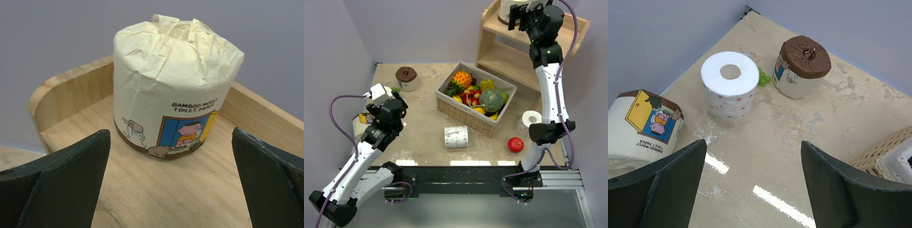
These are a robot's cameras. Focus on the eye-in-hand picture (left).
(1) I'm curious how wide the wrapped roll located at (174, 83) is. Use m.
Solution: 0.106
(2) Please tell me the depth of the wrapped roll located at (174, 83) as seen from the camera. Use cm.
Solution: 16.0
